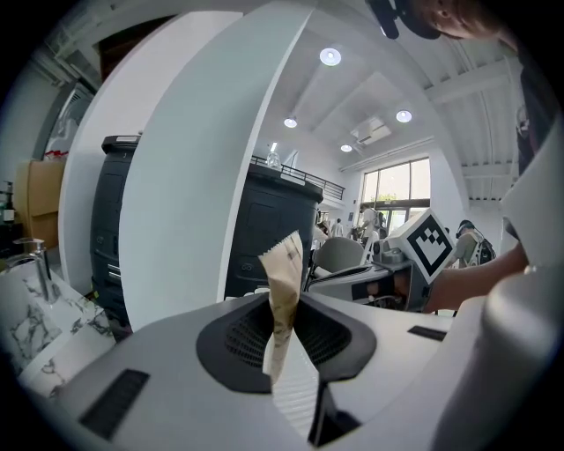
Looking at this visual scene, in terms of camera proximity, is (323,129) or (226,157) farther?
(323,129)

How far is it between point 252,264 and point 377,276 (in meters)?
0.573

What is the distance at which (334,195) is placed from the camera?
21.658 feet

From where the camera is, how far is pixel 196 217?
0.192 meters

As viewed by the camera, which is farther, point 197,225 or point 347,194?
point 347,194

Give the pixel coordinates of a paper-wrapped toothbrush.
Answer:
(285, 263)

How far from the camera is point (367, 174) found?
5699mm

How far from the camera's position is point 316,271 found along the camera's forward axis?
3.676ft

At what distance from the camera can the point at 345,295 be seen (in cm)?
14.6

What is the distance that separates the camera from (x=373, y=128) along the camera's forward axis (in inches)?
147.78

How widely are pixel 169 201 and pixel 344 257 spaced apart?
38.04 inches

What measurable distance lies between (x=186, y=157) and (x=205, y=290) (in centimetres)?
23.0

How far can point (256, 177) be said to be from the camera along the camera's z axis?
1.964 ft

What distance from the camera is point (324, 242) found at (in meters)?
0.976

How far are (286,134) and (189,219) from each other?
264.74 inches

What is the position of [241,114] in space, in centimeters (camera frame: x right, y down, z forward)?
(-7.1, -20.4, 19.2)

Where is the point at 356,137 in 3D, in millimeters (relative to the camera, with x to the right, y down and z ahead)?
(3207, -3822, 4628)

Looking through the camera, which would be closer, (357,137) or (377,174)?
(357,137)
